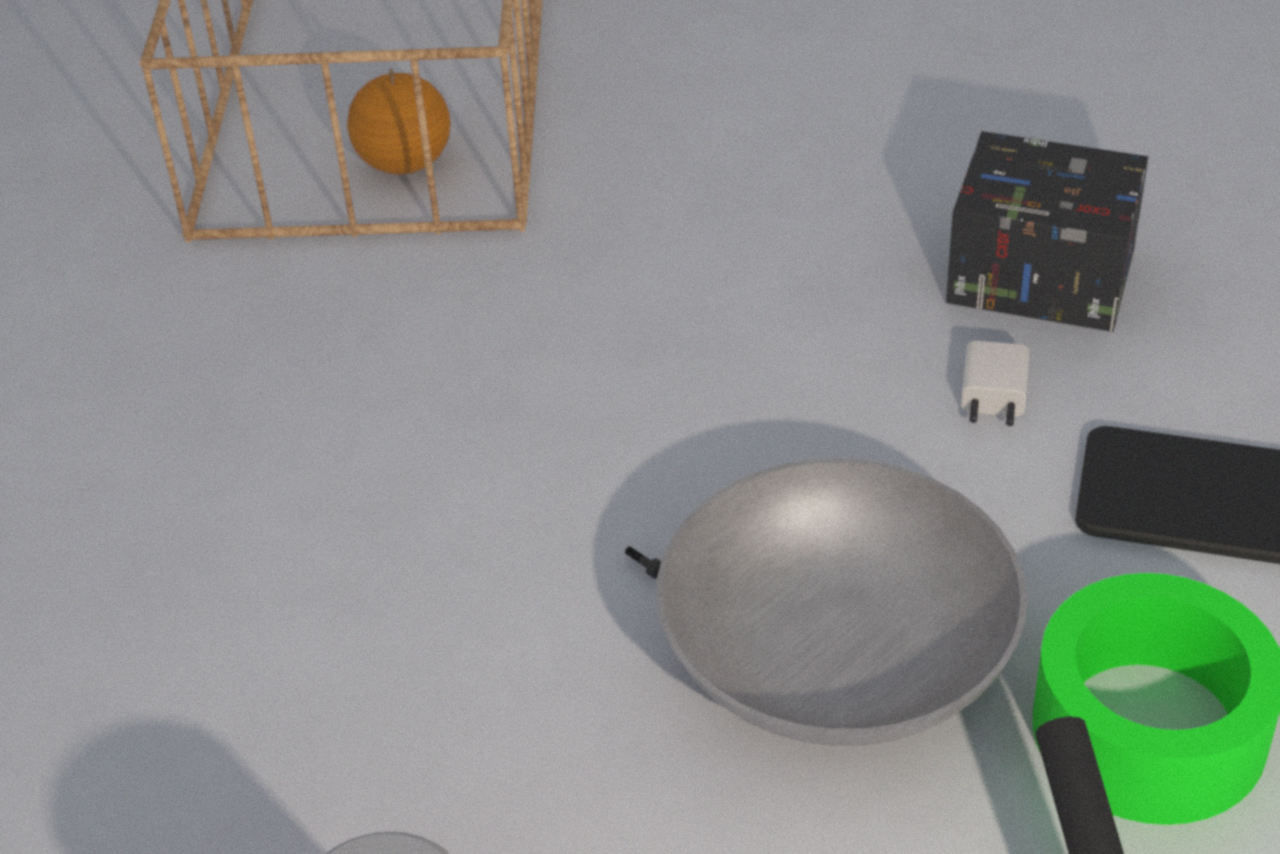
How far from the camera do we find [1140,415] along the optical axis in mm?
1101

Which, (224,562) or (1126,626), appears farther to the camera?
(224,562)

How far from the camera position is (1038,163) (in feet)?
3.786

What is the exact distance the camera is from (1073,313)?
3.768ft

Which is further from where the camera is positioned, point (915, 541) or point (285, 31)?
point (285, 31)

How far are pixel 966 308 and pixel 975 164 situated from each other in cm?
8.1

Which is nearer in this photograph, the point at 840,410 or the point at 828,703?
the point at 828,703

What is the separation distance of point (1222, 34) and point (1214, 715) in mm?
571

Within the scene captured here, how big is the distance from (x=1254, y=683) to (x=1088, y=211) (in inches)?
12.38

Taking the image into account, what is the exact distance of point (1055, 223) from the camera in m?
1.115

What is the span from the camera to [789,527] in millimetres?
1026

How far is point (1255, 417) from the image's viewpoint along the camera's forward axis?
3.595ft

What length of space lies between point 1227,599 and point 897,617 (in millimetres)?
155

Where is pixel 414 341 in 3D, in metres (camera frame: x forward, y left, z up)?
(1.170, 0.127, 0.048)

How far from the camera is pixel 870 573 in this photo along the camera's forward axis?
3.346 feet

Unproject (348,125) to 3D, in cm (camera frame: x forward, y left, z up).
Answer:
(126.4, 17.8, 18.4)

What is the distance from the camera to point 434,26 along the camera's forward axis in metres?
1.405
